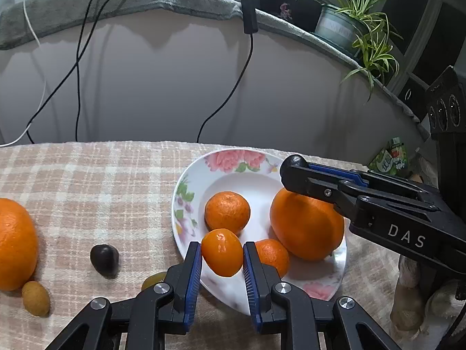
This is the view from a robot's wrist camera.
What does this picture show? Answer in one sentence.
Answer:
A black gripper holds a small orange fruit over a flowered plate of orange fruit on a checked tablecloth, with another black mechanical arm at the right.
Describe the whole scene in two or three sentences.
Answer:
A table with a pale checked cloth holds a white plate with a floral pattern and orange fruit on it, while more fruit and a small dark oval object lie on the cloth to the left. Black gripper jaws at the bottom hold a small orange fruit over the plate, and another black device marked "DAS" reaches in from the right. Behind the table are a plain grey wall with hanging cables and a potted plant with long green leaves.
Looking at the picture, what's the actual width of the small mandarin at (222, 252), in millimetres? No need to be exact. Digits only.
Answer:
22
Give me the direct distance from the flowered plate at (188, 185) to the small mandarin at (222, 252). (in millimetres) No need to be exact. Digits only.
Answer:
86
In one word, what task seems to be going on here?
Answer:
Sorting
